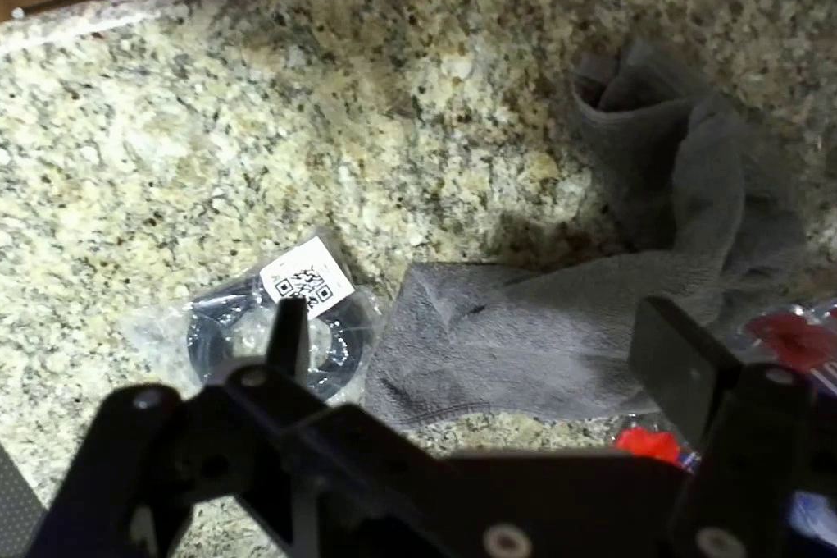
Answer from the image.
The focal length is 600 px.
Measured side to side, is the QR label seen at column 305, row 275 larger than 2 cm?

yes

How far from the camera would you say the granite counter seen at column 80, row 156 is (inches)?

15.6

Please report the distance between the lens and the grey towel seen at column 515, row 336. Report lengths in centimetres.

38.3

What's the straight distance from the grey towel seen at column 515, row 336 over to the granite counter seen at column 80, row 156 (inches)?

12.1

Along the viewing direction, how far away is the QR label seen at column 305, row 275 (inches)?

16.4

